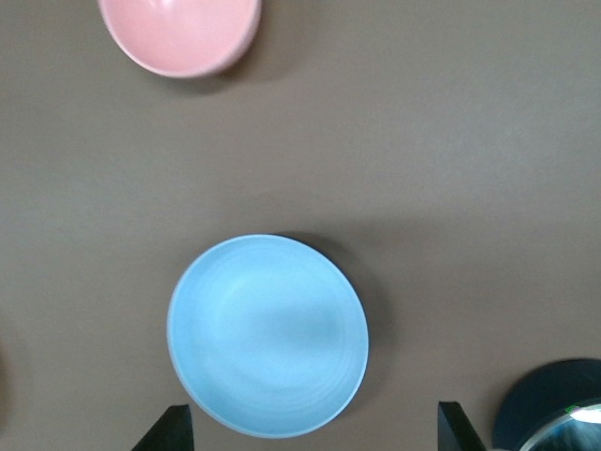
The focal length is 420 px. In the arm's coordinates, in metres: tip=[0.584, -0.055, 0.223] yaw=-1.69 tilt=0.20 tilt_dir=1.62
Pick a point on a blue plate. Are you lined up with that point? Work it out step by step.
Blue plate: at (267, 336)
Where the gripper would land: (379, 285)
Gap right in the image ≈ -0.112 m
Gap up in the image ≈ -0.056 m
Image right, in the arm's axes = (cos(yaw), sin(yaw)) = (cos(-1.69), sin(-1.69)) = (-0.119, -0.993)
Image up, in the arm's axes = (-sin(yaw), cos(yaw)) = (0.993, -0.119)
Move = gap right × image right + gap up × image up = -0.112 × (-0.119, -0.993) + (-0.056) × (0.993, -0.119) = (-0.042, 0.118) m
New position = tip + move = (0.584, -0.055) + (-0.042, 0.118) = (0.542, 0.063) m
Length of the move = √((-0.042)² + 0.118²) = 0.125 m
Lined up (within 0.02 m)? 0.125 ≥ 0.02, so no
